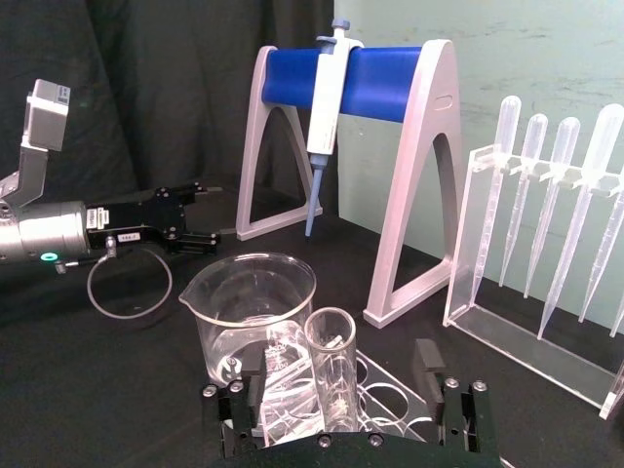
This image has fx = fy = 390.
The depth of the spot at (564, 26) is 575 millimetres.
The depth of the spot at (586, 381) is 333 millimetres.
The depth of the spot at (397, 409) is 323 millimetres.
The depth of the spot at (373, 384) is 345 millimetres.
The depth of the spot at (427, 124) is 346 millimetres.
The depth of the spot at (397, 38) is 793 millimetres.
